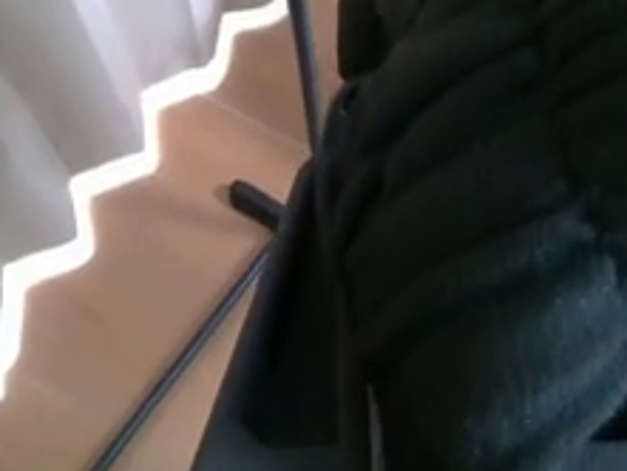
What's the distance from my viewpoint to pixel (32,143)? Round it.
Approximately 4 feet
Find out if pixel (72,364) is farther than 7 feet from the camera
No
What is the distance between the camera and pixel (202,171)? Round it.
Approximately 5 feet
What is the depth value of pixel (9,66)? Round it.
Approximately 4 feet
